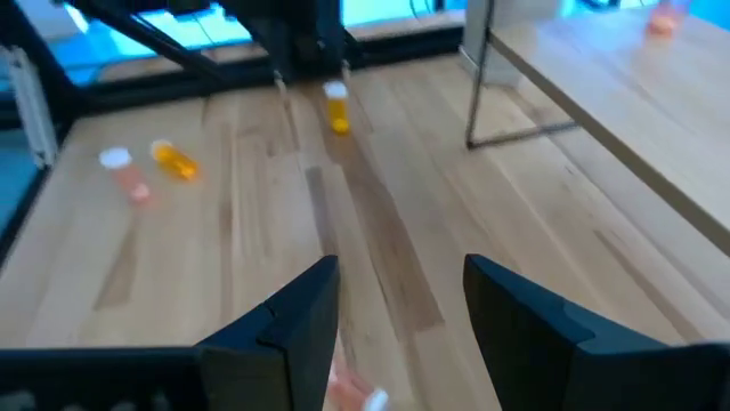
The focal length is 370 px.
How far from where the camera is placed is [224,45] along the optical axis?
702 millimetres

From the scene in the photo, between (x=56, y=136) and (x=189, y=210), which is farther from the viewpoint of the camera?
(x=56, y=136)

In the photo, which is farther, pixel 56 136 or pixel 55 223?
pixel 56 136

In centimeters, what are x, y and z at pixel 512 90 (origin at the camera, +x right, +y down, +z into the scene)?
(21.2, -17.3, 55.5)

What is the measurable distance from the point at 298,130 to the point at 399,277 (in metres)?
0.269

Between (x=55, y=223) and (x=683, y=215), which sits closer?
(x=683, y=215)

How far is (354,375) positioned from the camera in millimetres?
287

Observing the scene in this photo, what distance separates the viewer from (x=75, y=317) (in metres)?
0.327

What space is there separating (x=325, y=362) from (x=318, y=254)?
0.284m

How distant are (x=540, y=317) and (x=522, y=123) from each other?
0.483 meters

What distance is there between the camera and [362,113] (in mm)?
530

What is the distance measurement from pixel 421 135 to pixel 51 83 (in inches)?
20.23

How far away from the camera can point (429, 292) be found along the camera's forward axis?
0.332 metres

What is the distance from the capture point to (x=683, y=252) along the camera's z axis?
0.350 m

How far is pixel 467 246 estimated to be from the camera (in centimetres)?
36.6

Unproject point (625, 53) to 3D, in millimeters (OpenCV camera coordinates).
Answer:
(220, -133, 318)

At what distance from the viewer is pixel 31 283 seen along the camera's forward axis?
35.4 centimetres

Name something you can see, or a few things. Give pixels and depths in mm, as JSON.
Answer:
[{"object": "shelf", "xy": [639, 85], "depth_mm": 282}]
